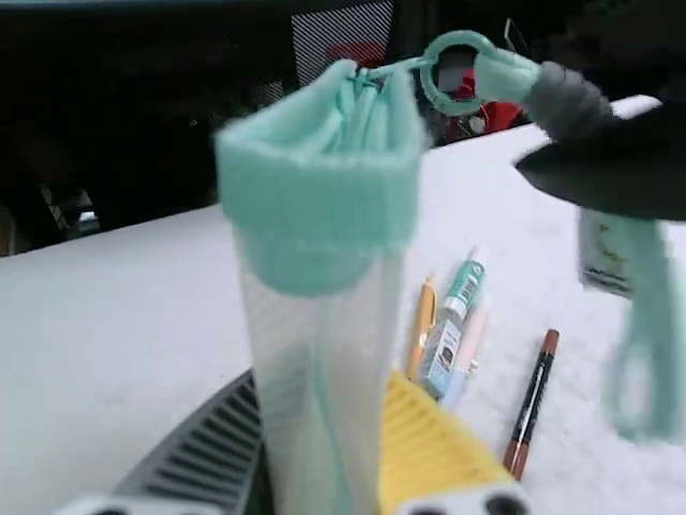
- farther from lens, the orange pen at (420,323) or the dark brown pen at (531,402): orange pen
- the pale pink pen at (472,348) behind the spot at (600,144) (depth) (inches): 8.9
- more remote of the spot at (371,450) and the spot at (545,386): spot at (545,386)
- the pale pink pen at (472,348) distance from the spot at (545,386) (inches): 2.1
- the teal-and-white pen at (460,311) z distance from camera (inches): 14.4
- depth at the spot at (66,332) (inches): 15.6
